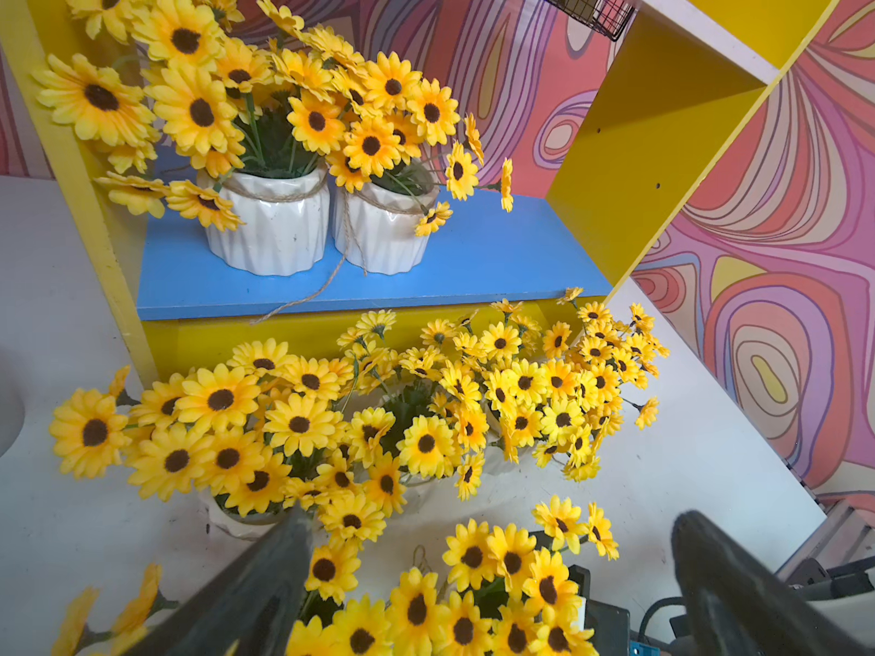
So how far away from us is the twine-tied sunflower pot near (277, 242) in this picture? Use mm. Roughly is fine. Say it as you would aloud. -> Two hundred seventy-nine millimetres
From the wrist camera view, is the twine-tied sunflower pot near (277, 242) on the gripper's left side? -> Yep
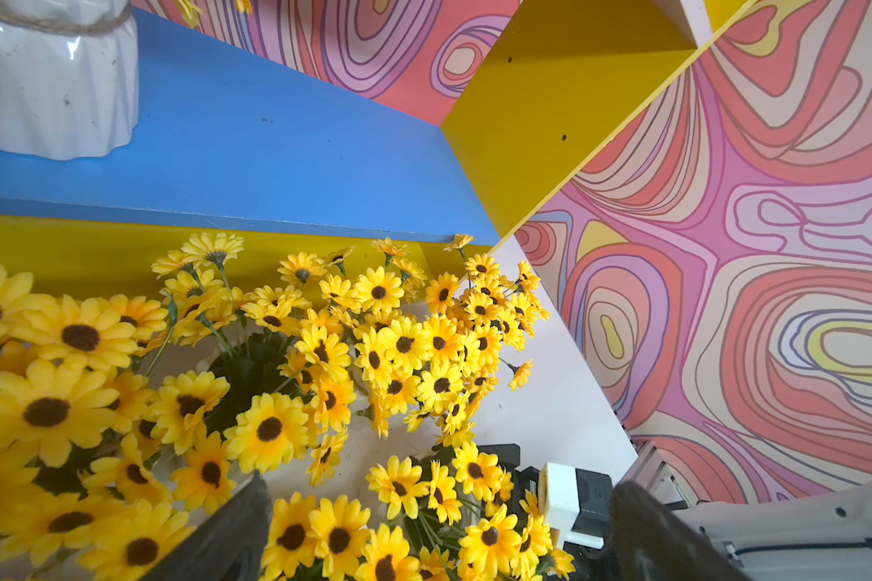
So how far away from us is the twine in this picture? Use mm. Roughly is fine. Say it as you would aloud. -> One hundred forty-eight millimetres
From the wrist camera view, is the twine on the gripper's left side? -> Yep
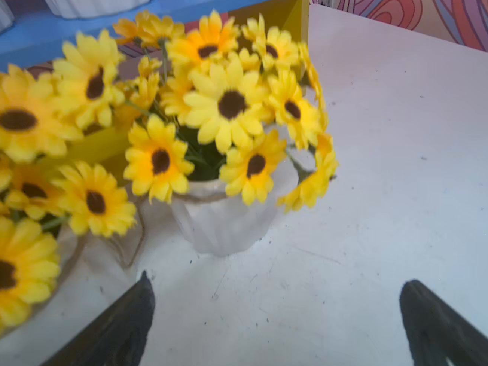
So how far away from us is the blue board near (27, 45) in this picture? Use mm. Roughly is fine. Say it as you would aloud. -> One hundred seventy-eight millimetres
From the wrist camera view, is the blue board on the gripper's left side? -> Yep
